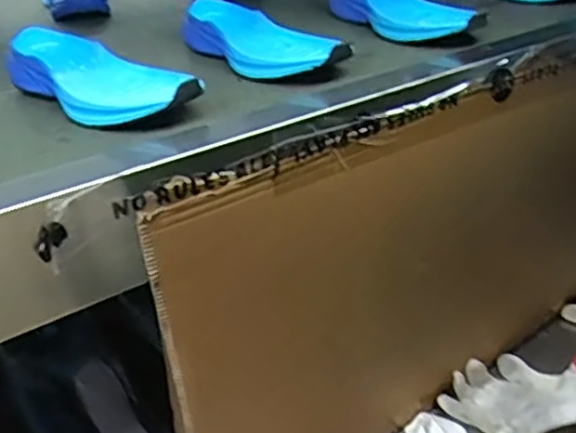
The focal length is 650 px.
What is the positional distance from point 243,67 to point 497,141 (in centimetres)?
33.6

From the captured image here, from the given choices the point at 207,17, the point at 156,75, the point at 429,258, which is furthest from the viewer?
the point at 429,258

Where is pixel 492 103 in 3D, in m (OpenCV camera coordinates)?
(0.215, -0.118, 0.676)

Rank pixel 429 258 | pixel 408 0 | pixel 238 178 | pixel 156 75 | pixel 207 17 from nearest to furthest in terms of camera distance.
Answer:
1. pixel 238 178
2. pixel 156 75
3. pixel 207 17
4. pixel 408 0
5. pixel 429 258

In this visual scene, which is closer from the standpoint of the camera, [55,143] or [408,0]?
[55,143]

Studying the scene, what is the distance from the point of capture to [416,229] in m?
0.874

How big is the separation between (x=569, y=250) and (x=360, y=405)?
1.374ft

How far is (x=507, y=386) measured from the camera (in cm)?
83.9

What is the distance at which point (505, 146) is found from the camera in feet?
2.609

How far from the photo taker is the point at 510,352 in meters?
0.871

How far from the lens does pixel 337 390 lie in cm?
79.8

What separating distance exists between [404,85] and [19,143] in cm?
33.7

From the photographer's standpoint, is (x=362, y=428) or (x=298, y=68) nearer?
(x=298, y=68)

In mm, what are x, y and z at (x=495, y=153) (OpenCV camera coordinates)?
(259, -78, 806)

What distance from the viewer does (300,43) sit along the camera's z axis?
0.671 m

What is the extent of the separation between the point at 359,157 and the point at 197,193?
0.159m

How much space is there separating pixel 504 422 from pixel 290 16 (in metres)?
0.601

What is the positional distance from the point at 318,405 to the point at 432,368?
14.8 centimetres

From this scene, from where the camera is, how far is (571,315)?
0.951 metres

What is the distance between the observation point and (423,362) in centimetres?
81.0

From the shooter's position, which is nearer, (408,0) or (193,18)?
(193,18)

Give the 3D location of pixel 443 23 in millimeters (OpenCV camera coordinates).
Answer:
(171, -211, 704)

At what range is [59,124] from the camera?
545 mm
